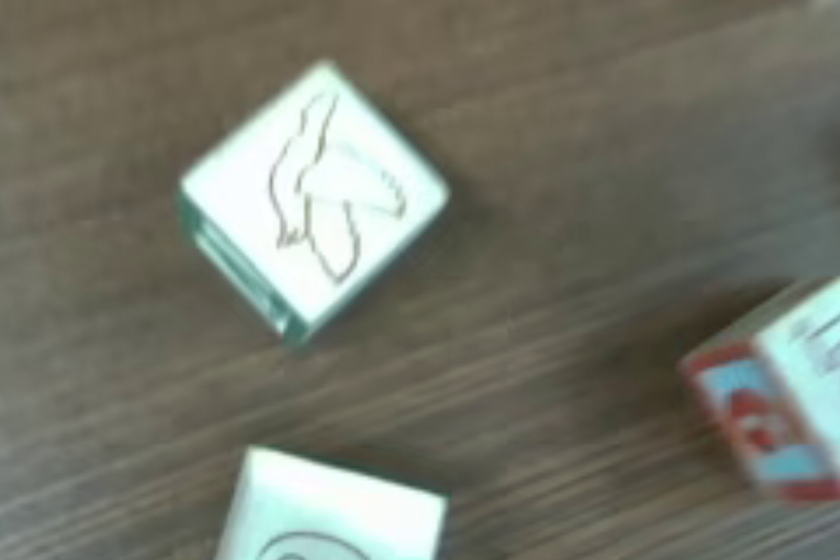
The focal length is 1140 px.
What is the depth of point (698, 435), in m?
0.203
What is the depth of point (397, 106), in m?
0.210
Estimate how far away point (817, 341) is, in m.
0.179
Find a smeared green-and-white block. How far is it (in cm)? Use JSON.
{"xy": [313, 194], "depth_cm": 17.1}
